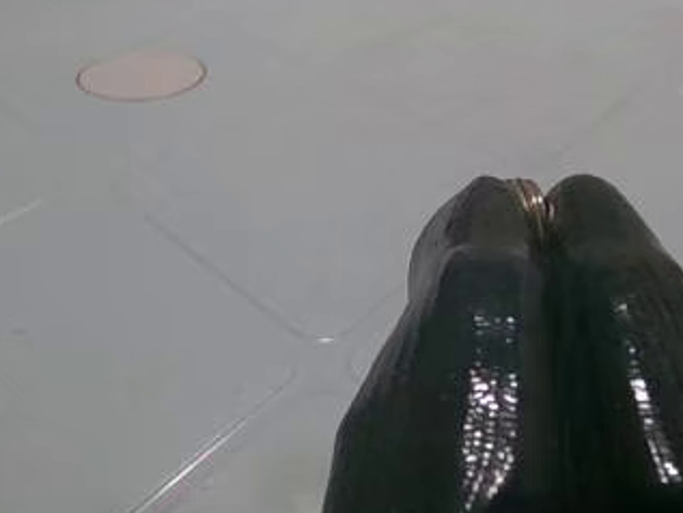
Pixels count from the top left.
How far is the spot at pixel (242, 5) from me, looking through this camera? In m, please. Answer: 0.442
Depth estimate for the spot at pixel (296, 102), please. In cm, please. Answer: 34.9
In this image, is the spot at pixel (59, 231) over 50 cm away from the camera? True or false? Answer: False.
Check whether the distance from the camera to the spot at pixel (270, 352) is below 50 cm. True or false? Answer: True.
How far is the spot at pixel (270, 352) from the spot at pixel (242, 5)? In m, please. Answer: 0.265
